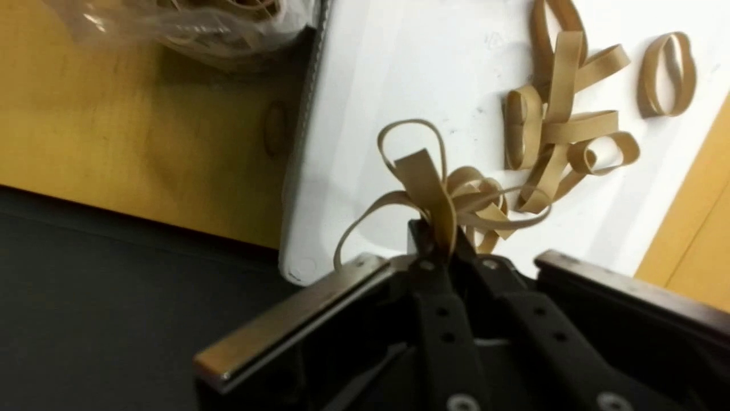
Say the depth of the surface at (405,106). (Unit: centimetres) 27.0 centimetres or so.
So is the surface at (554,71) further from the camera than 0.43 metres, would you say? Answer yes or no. No
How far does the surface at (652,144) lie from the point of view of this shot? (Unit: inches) About 11.6 inches.
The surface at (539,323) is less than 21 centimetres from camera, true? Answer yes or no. Yes
